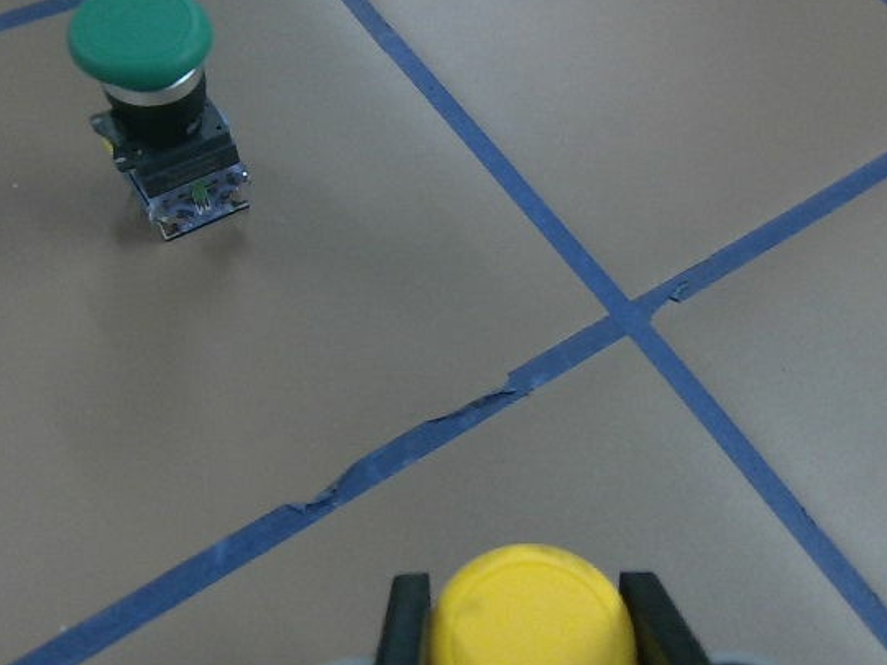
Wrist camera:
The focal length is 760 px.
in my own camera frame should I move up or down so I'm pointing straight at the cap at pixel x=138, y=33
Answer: Up.
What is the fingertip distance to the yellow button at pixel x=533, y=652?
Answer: 2.8 cm.
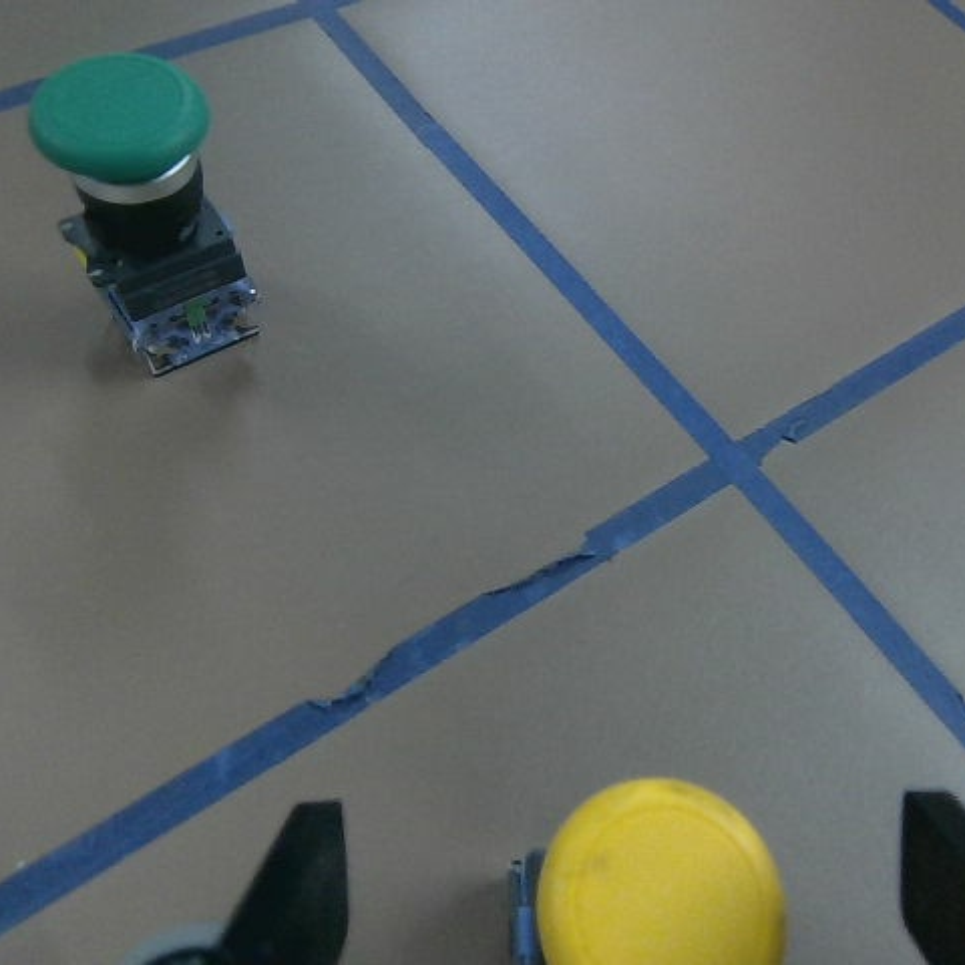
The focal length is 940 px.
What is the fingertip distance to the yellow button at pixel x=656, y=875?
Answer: 2.1 cm.
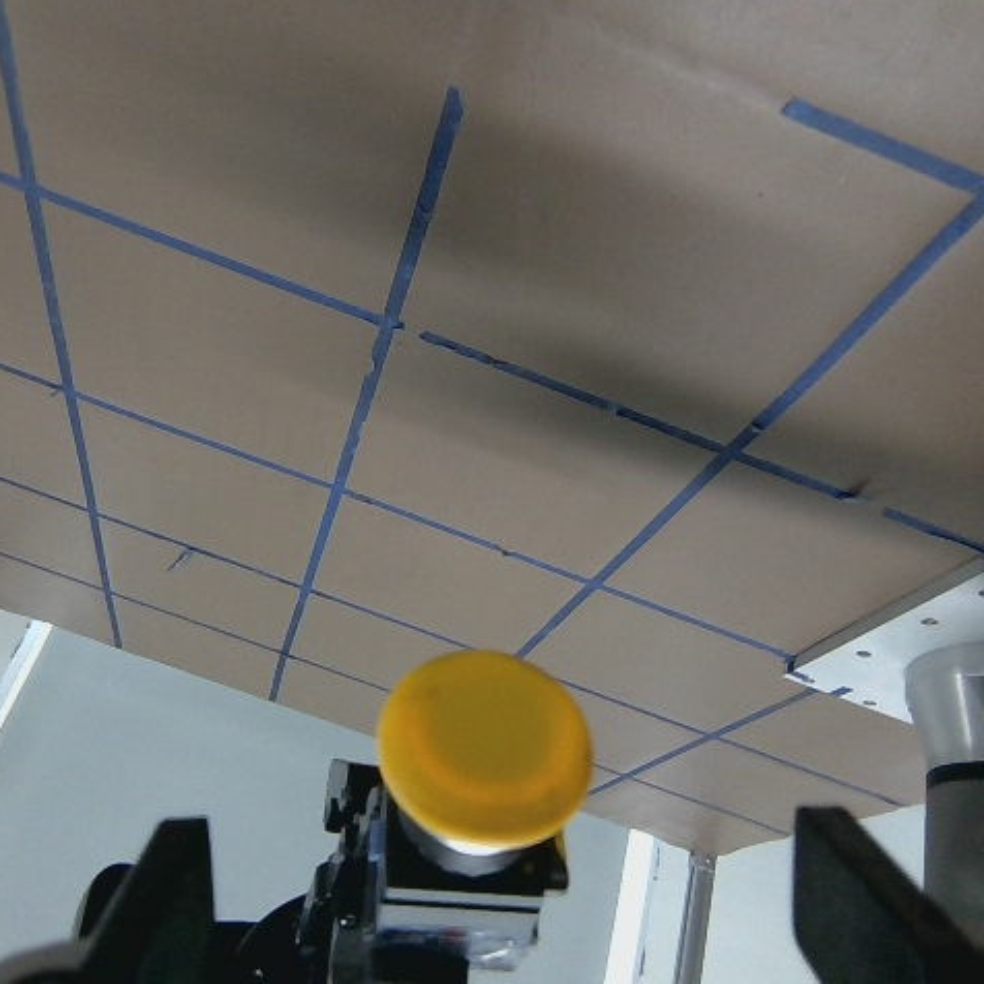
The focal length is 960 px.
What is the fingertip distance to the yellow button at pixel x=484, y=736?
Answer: 2.1 cm.
